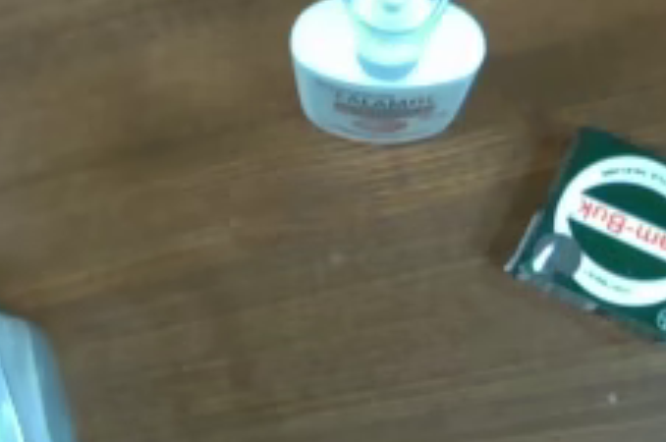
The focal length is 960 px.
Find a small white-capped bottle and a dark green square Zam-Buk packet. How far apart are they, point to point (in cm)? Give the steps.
Small white-capped bottle: at (384, 42), depth ≈ 28.6 cm
Dark green square Zam-Buk packet: at (626, 234), depth ≈ 35.7 cm
Offset in the image plane ≈ 11.6 cm
Depth offset = 35.7 - 28.6 = 7.1 cm
Straight-line distance = sqrt(offset in the image plane^2 + depth offset^2) = sqrt(11.6^2 + 7.1^2) = 13.6 cm
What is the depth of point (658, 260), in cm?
35.3
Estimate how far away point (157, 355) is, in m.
0.39
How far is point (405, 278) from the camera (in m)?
0.39
